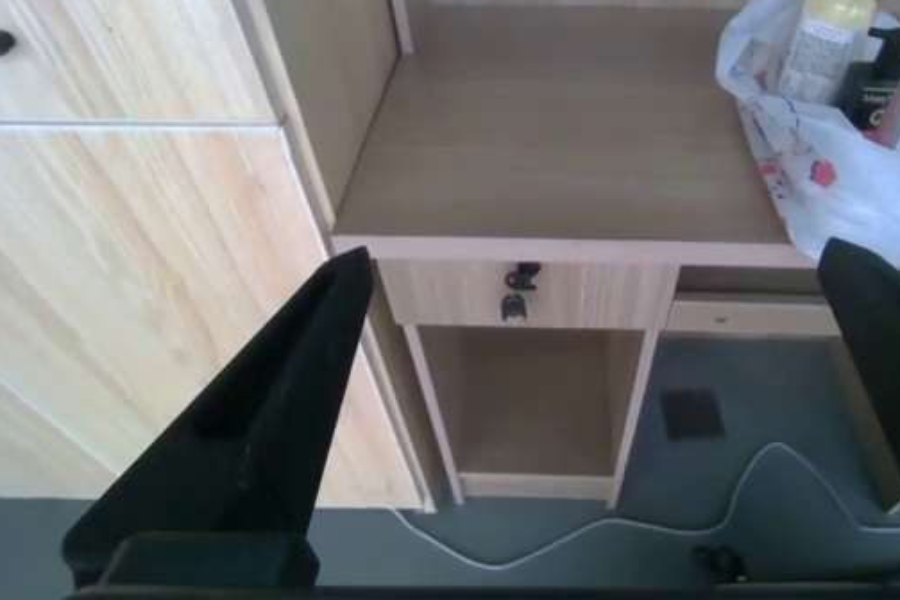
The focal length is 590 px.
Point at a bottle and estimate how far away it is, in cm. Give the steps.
Position in the image: (838, 15)
Edges: (802, 15), (864, 37)
Span in the image = √((864 − 802)² + (37 − 15)²) = 66 px
Real span ≈ 5.4 cm
Depth = focal length × real span / span in the image = 590 × 5.4 / 66 = 48.3 cm
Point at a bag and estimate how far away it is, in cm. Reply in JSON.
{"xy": [854, 194], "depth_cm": 41.1}
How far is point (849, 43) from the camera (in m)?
0.488
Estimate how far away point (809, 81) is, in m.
0.517
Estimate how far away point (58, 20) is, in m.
0.346
